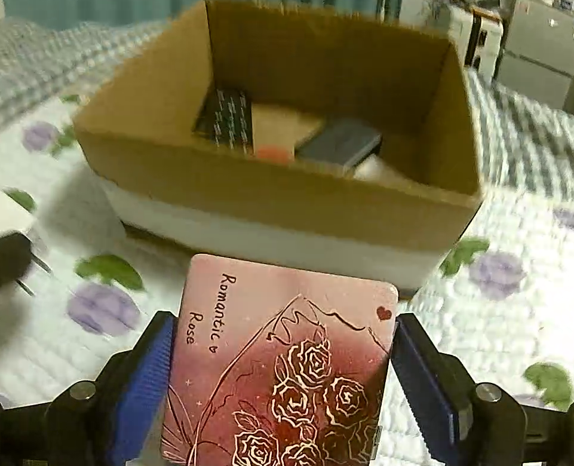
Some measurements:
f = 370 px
Operator: What is the distance between the camera and the pink tin at (281,375)? [metres] Reply in plain English.
Robot: From the lens, the pink tin at (281,375) is about 0.103 m away.
Operator: Which is farther away in this picture, the surface at (242,46) or the cardboard box at (287,184)? Reply in plain English.
Robot: Depth comparison of the surface at (242,46) and the cardboard box at (287,184): the farther is the surface at (242,46).
Operator: Tell me how far into the scene the surface at (257,339) sits, measured from the camera. [metres] Reply in plain English.
Robot: Relative to the camera, the surface at (257,339) sits at a depth of 0.106 m.
Operator: Tell me the distance between the camera and the surface at (133,388). [metres] Reply in plain English.
Robot: The surface at (133,388) lies at roughly 0.077 m from the camera.
Operator: Estimate how far from the lens the surface at (178,404) is. [metres] Reply in plain English.
Robot: The camera is separated from the surface at (178,404) by 0.099 m.
Operator: How far away does the surface at (227,426) sit from the point where this was shot? [metres] Reply in plain English.
Robot: From where the picture was taken, the surface at (227,426) is about 0.097 m away.
Operator: Camera distance of the surface at (161,2)? [metres] Reply in plain English.
Robot: The estimated depth of the surface at (161,2) from the camera is 1.280 m.
Operator: How far does the camera sit from the surface at (531,376)? [metres] Reply in plain English.
Robot: The distance between the lens and the surface at (531,376) is 0.179 m.
